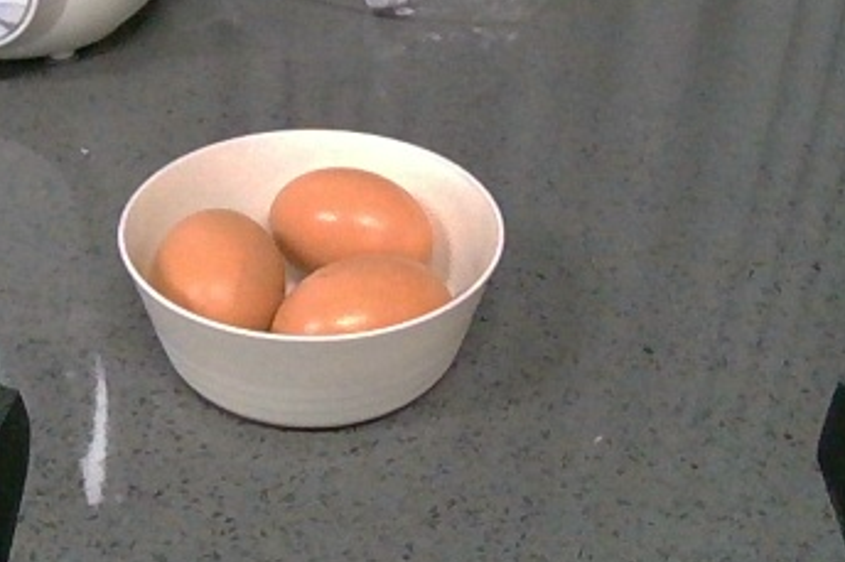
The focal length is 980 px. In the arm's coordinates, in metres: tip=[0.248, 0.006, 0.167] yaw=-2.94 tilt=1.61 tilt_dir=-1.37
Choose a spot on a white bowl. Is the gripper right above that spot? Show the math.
White bowl: pixel (313, 366)
Spot straight below the gripper: below the picture
Error right in the picture ≈ -0.014 m
Error up in the picture ≈ 0.130 m
Picture right, in the arm's axes = (cos(yaw), sin(yaw)) = (cos(-2.94), sin(-2.94)) = (-0.980, -0.200)
Picture up, in the arm's axes = (-sin(yaw), cos(yaw)) = (0.200, -0.980)
Move = error right · picture right + error up · picture up = -0.014 · (-0.980, -0.200) + 0.130 · (0.200, -0.980) = (0.040, -0.125) m
New position = tip + move = (0.248, 0.006) + (0.040, -0.125) = (0.288, -0.119) m
Distance to move = √(0.040² + (-0.125)²) = 0.131 m
Lined up (within 0.02 m)? 0.131 ≥ 0.02, so no
